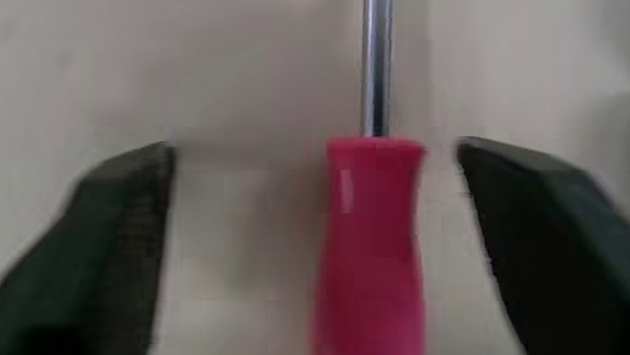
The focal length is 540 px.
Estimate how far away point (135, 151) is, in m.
0.100
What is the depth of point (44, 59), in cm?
10.5
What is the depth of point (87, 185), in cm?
7.8
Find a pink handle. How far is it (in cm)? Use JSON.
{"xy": [368, 321], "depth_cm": 9.2}
